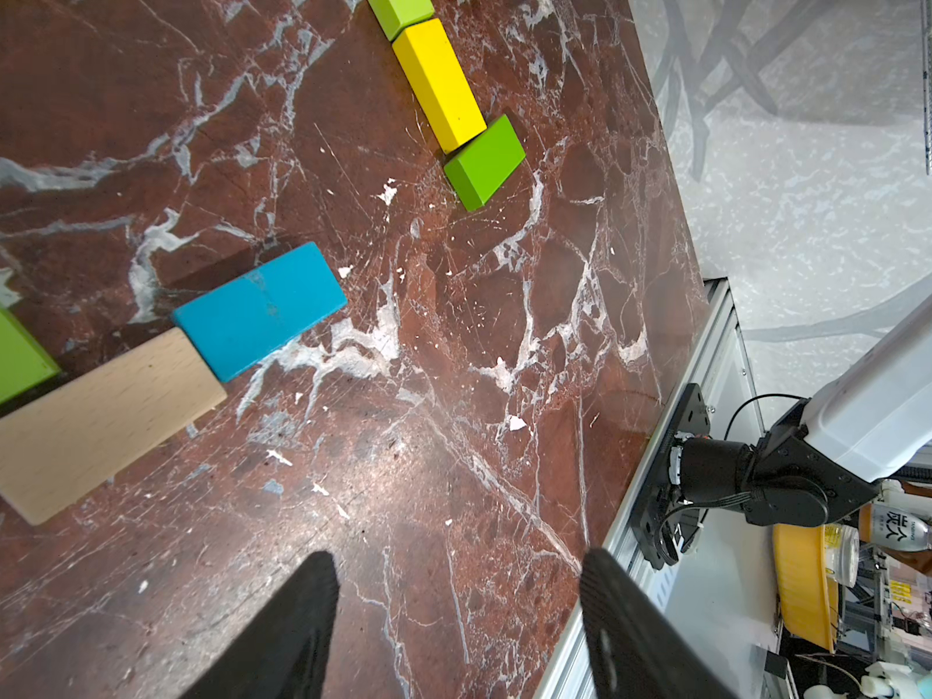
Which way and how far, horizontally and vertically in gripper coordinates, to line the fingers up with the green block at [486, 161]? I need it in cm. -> Move 1.8 cm to the right and 7.5 cm up.
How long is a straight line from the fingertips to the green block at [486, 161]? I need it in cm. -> Around 21.8 cm, I'd say.
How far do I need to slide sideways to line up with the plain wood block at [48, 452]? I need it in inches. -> 4.8 in to the left, approximately.
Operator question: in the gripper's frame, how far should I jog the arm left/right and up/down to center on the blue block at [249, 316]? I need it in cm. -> The in-plane displacement from the gripper axis to the blue block at [249, 316] amounts to 8.1 cm to the left and 2.9 cm up.
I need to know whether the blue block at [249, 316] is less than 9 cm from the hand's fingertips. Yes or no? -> no
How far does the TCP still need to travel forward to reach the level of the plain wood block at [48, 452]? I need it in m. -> Estimated 0.028 m.
